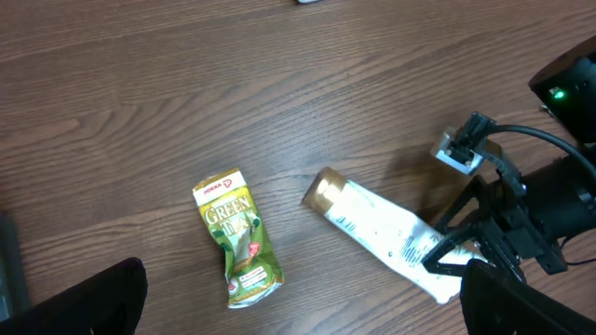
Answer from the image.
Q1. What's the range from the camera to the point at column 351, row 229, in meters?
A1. 0.319 m

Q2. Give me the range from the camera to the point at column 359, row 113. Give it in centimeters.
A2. 38.2 cm

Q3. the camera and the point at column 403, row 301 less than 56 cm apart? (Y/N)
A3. Y

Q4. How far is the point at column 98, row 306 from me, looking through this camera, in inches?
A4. 2.8 in

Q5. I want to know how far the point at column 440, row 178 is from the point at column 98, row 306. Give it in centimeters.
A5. 38.8 cm

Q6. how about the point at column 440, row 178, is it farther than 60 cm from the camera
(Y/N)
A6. N

